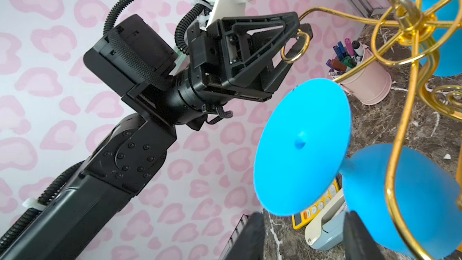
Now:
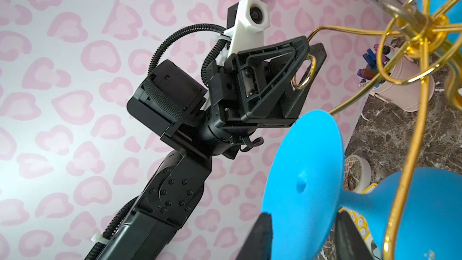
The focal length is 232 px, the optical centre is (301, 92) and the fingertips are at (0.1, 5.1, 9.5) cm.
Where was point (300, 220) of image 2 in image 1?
[297, 174]
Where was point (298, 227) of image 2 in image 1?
[294, 181]
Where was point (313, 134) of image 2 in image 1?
[318, 98]
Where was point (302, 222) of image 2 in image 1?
[299, 176]
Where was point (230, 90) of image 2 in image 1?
[213, 54]
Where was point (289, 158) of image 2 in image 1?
[288, 119]
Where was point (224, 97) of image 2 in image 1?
[207, 60]
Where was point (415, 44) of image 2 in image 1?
[406, 34]
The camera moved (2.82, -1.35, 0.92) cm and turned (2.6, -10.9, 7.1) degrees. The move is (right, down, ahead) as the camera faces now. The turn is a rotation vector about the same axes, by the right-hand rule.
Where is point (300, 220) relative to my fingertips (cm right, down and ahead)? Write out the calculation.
Match in image 1: (297, 174)
Lens distortion: small
Without the rotation = (297, 174) rotated by (-2.6, 10.9, -7.1) degrees = (353, 185)
Parallax in x = 353 − 300 = 53 px
Pixels from centre = 353 − 301 = 52 px
Depth = (focal length × move right − pixels from centre × move ahead) ÷ parallax = (232 × 2.82 − 52 × 0.92) ÷ 53 = (654.24 − 47.84) ÷ 53 = 606.4 ÷ 53 = 11.4 cm
Right of the camera ≈ 0.0 cm
Down from the camera ≈ 5.9 cm
From the fingertips = (right, down, depth) − fingertips = (0.0, 5.9, 11.4) − (0.1, 5.1, 9.5) = (-0.1, 0.8, 1.9) cm
Between the fingers? maybe
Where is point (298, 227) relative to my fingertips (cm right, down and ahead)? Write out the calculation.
Match in image 1: (294, 181)
Lens distortion: small
Without the rotation = (294, 181) rotated by (-2.6, 10.9, -7.1) degrees = (351, 192)
Parallax in x = 351 − 298 = 53 px
Pixels from centre = 351 − 301 = 50 px
Depth = (focal length × move right − pixels from centre × move ahead) ÷ parallax = (232 × 2.82 − 50 × 0.92) ÷ 53 = (654.24 − 46) ÷ 53 = 608.24 ÷ 53 = 11.5 cm
Right of the camera ≈ -0.1 cm
Down from the camera ≈ 6.3 cm
From the fingertips = (right, down, depth) − fingertips = (-0.1, 6.3, 11.5) − (0.1, 5.1, 9.5) = (-0.2, 1.2, 2.0) cm
Between the fingers? no
